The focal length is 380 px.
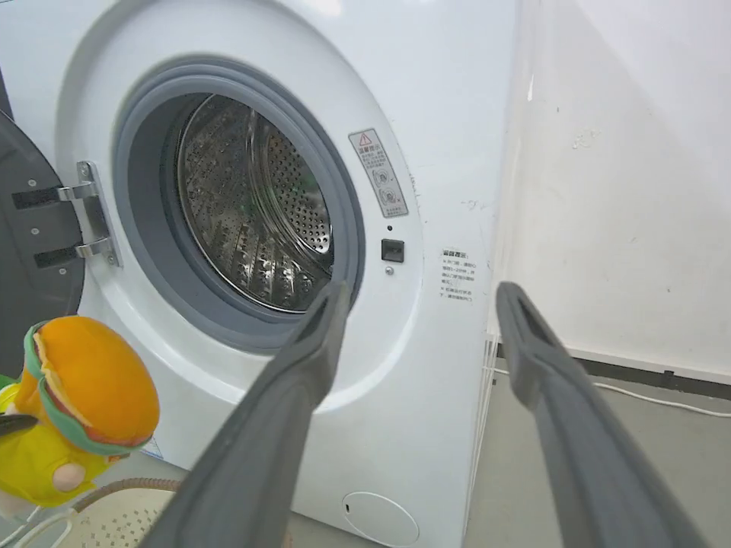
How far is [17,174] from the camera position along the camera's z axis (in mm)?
449

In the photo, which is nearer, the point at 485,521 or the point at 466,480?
the point at 466,480

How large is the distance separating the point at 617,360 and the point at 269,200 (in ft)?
2.734

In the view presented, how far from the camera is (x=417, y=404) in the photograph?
15.79 inches

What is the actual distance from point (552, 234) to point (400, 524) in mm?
617

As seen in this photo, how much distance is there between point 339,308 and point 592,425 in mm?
65

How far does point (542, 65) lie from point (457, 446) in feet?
2.249

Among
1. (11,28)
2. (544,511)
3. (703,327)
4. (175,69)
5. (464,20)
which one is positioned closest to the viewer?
(464,20)

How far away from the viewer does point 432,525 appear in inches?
18.82

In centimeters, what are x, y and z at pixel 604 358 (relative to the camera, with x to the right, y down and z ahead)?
(55.4, 19.6, 80.7)

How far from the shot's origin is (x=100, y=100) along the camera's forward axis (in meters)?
0.449

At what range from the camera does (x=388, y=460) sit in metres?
0.457

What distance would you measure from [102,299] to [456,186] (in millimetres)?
533

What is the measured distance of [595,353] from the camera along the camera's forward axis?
2.675ft

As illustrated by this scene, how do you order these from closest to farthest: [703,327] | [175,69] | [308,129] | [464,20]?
[464,20] → [308,129] → [175,69] → [703,327]

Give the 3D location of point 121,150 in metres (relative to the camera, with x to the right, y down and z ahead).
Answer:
(-0.282, -0.144, 0.462)

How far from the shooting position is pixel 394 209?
345 millimetres

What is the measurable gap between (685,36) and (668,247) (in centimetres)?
38.3

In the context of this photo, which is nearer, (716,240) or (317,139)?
(317,139)

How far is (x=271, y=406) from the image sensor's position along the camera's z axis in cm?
7.5

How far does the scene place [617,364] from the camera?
798mm

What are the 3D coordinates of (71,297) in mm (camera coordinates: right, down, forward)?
(-378, 31, 521)

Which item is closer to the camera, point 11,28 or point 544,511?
point 11,28
